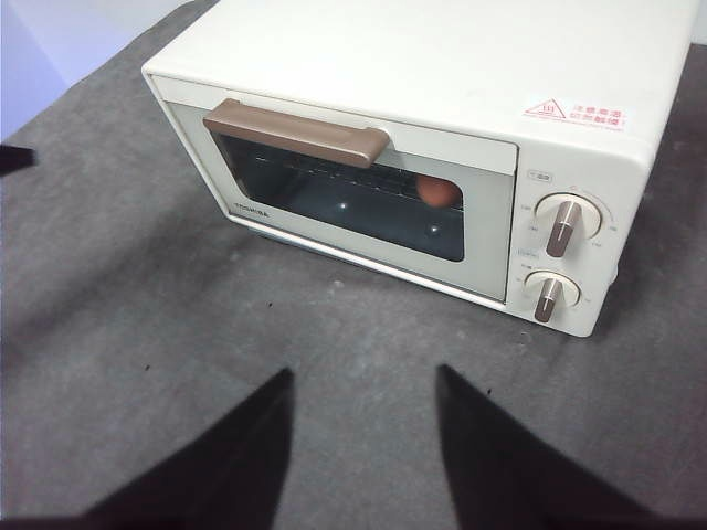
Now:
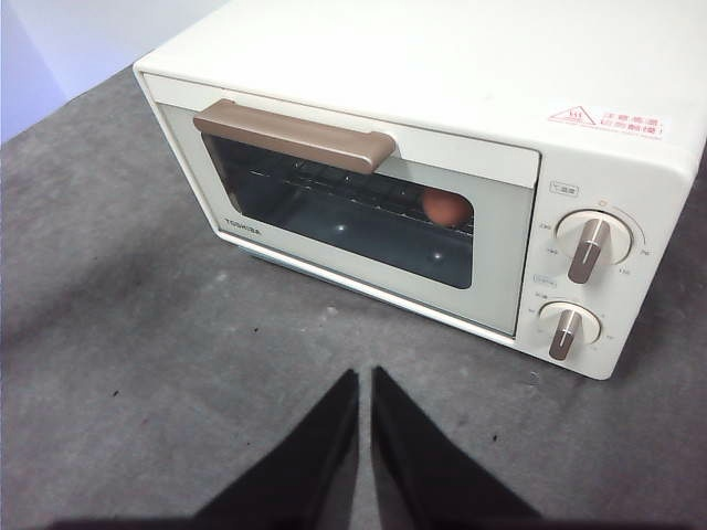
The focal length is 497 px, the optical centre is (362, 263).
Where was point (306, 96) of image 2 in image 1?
[306, 95]
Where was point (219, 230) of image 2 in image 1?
[229, 213]
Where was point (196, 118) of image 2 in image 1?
[205, 119]
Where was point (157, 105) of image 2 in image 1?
[166, 103]
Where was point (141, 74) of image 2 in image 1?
[150, 76]
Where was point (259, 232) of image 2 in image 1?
[267, 214]
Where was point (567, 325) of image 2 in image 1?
[549, 292]
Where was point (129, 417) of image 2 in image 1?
[163, 388]
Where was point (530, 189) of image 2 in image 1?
[511, 176]
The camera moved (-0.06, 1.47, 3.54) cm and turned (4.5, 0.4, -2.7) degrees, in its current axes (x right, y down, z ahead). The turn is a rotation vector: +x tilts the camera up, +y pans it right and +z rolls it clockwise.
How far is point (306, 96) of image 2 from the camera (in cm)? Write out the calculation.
In image 1: (306, 95)
Lens distortion: small
With the camera's turn undone = (306, 95) rotated by (-4.5, -0.4, 2.7) degrees = (311, 135)
Shift in y = 135 - 96 = 39 px
Pixels from centre = 135 - 263 = -128 px
Depth = (focal length * move down - pixels from centre * move ahead) / shift = (497 * 1.47 - (-128) * 3.54) / 39 = (730.59 - (-453.12)) / 39 = 1183.71 / 39 = 30.4 cm
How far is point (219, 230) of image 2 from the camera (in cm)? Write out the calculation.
In image 1: (229, 213)
Lens distortion: small
With the camera's turn undone = (229, 213) rotated by (-4.5, -0.4, 2.7) degrees = (228, 246)
Shift in y = 246 - 230 = 16 px
Pixels from centre = 246 - 263 = -17 px
Depth = (focal length * move down - pixels from centre * move ahead) / shift = (497 * 1.47 - (-17) * 3.54) / 16 = (730.59 - (-60.18)) / 16 = 790.77 / 16 = 49.4 cm
